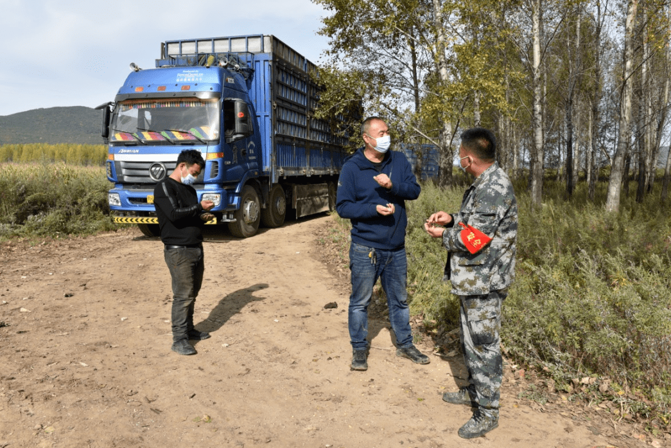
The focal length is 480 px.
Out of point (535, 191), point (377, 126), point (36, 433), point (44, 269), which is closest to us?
point (36, 433)

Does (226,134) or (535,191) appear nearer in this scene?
(226,134)

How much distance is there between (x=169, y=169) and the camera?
373 inches

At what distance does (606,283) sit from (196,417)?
162 inches

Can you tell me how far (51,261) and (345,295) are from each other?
5.55m

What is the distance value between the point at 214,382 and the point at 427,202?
674cm

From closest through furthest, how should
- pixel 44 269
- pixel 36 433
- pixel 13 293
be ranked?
pixel 36 433
pixel 13 293
pixel 44 269

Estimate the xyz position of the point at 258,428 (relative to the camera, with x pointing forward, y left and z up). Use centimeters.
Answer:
(333, 54, -142)

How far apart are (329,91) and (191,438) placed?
43.4 feet

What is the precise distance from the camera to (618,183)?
9072mm

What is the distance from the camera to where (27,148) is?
71782mm

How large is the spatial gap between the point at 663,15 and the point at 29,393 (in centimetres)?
1111

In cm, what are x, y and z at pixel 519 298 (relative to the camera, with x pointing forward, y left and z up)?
(485, -187, -76)

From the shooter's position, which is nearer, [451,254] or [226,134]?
[451,254]

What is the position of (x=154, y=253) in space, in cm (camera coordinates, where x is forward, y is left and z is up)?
(919, 347, -57)

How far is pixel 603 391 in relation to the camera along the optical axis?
12.2 feet

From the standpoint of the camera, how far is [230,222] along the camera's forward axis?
35.1 ft

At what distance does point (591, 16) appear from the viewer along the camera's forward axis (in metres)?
16.2

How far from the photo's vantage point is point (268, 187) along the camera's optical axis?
1203 centimetres

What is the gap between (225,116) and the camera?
32.2ft

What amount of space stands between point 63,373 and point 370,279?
2.74 metres

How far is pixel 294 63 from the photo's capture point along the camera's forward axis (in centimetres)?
1297

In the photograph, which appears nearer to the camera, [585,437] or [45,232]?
[585,437]
